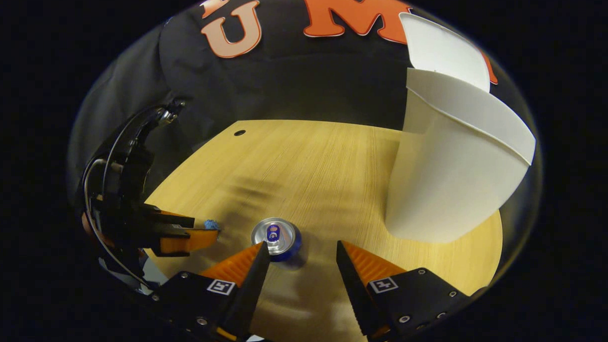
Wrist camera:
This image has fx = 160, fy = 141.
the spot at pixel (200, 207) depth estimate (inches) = 13.4
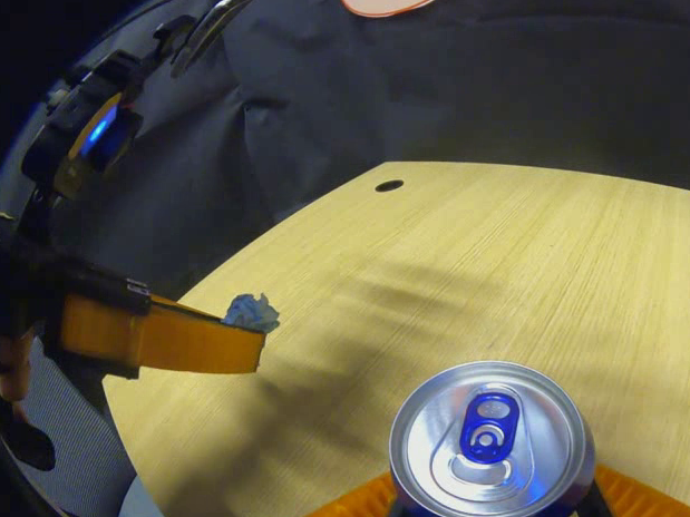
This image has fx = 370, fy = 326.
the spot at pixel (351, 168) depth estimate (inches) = 31.3
